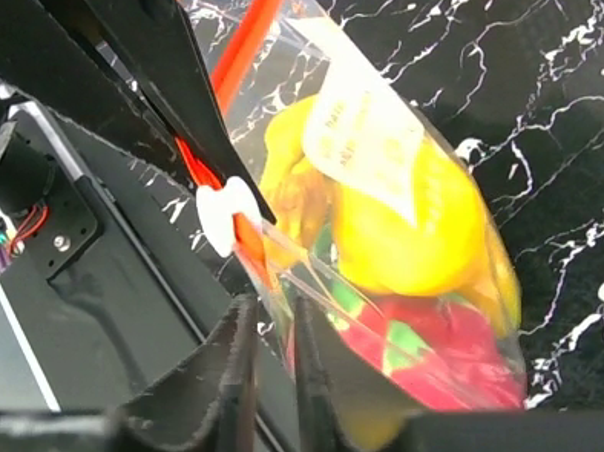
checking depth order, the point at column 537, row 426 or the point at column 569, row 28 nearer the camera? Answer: The point at column 537, row 426 is closer.
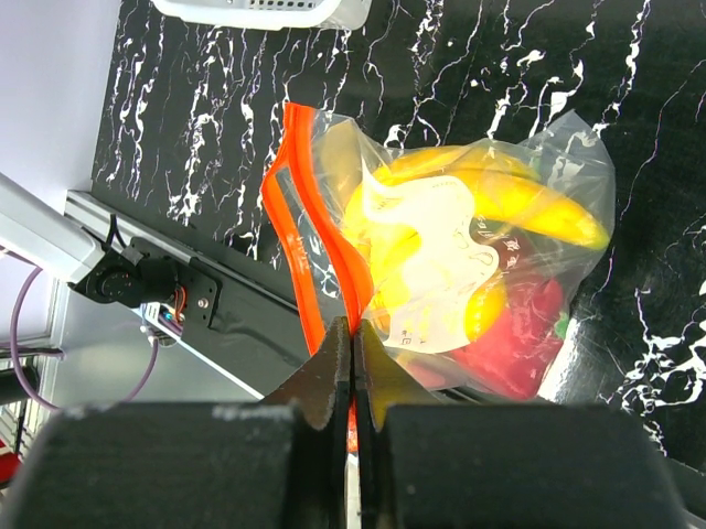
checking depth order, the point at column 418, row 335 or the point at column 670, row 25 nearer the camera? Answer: The point at column 418, row 335 is closer.
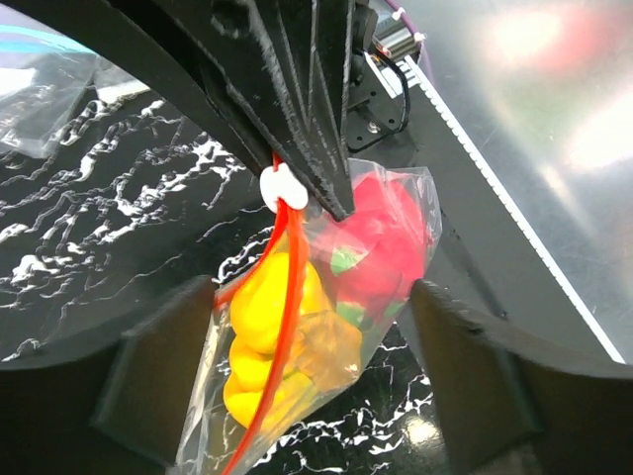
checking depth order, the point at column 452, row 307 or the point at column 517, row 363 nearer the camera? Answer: The point at column 517, row 363 is closer.
